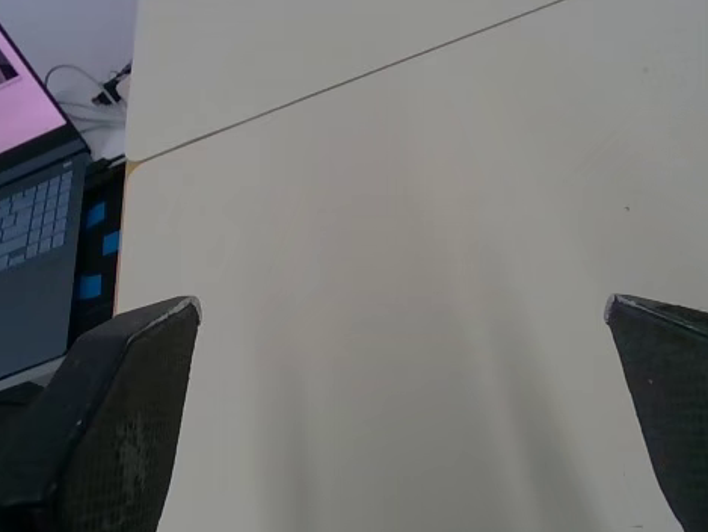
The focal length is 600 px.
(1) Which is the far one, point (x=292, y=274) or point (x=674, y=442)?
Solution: point (x=292, y=274)
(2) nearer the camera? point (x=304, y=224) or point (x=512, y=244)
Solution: point (x=512, y=244)
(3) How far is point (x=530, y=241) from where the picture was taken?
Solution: approx. 9.9 in
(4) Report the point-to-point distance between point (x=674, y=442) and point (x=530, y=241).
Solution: approx. 6.9 in
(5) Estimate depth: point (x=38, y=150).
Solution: approx. 26.8 in
